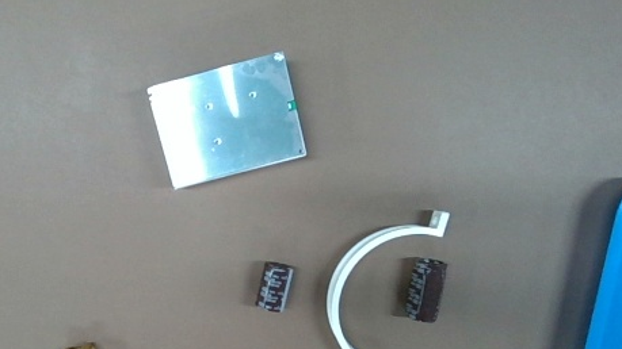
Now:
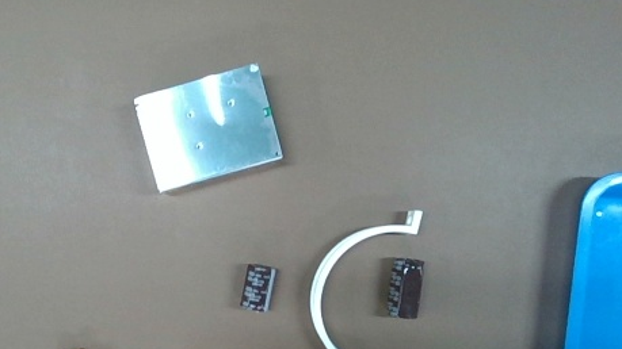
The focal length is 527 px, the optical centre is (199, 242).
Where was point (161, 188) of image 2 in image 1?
[177, 185]
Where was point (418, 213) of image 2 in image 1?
[444, 214]
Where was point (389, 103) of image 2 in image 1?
[421, 95]
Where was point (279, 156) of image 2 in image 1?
[303, 153]
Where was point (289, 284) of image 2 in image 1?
[306, 284]
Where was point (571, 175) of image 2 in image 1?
[608, 176]
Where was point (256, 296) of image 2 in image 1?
[273, 297]
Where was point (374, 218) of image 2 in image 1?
[398, 217]
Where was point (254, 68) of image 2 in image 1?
[278, 56]
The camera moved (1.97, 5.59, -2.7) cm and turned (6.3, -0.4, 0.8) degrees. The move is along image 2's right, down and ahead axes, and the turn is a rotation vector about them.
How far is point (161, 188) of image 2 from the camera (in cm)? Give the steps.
Same point in image 1: (177, 185)
Lens distortion: small
With the camera's turn undone = (177, 185) rotated by (-6.3, 0.4, -0.8) degrees = (180, 243)
Disparity in y = 243 - 188 = 55 px
Pixels from centre = 243 - 242 = 1 px
Depth = (focal length * move down - pixels from centre * move ahead) / disparity = (527 * 5.59 - 1 * (-2.7)) / 55 = (2945.93 - (-2.7)) / 55 = 2948.63 / 55 = 53.6 cm
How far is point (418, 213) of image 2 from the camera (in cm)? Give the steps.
Same point in image 1: (444, 214)
Lens distortion: small
With the camera's turn undone = (444, 214) rotated by (-6.3, 0.4, -0.8) degrees = (448, 269)
Disparity in y = 269 - 213 = 56 px
Pixels from centre = 269 - 242 = 27 px
Depth = (focal length * move down - pixels from centre * move ahead) / disparity = (527 * 5.59 - 27 * (-2.7)) / 56 = (2945.93 - (-72.9)) / 56 = 3018.83 / 56 = 53.9 cm
